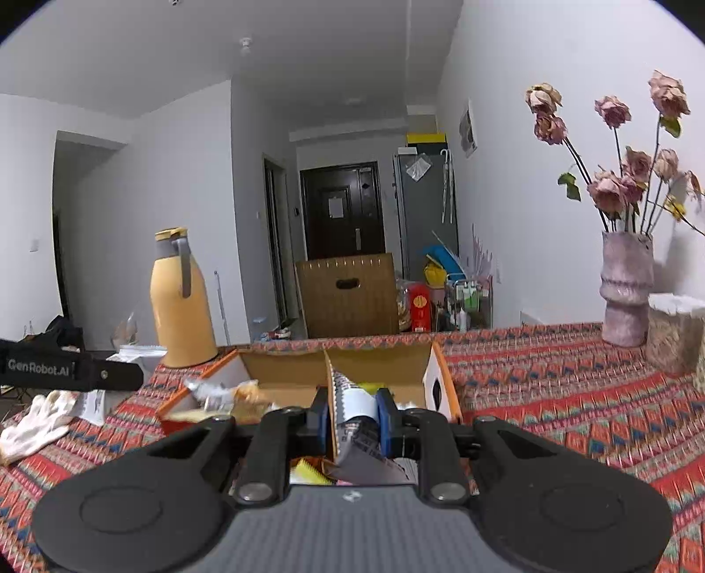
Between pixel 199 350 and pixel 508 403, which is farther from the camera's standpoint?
pixel 199 350

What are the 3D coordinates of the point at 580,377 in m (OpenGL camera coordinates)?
(0.366, -0.096, -0.431)

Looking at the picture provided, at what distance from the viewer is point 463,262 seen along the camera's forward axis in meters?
2.78

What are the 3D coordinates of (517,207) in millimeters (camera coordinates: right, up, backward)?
(805, 543, -1408)

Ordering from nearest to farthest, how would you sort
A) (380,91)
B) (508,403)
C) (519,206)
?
1. (508,403)
2. (519,206)
3. (380,91)

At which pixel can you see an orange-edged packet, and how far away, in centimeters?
(348, 410), 11.3 centimeters

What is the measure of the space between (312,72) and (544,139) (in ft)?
9.79

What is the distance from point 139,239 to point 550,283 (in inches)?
137.90

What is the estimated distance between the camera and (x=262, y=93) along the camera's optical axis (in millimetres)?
2831

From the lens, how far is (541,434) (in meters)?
0.32

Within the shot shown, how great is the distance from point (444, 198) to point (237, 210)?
1931mm

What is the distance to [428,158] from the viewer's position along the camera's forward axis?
110.71 inches

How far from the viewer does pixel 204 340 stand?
2.253 ft

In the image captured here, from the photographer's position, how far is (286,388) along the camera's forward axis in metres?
0.52

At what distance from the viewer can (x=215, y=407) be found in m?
0.35

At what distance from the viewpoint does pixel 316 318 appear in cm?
126.1

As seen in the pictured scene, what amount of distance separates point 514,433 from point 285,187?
449.1cm

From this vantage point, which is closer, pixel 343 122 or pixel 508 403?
pixel 508 403
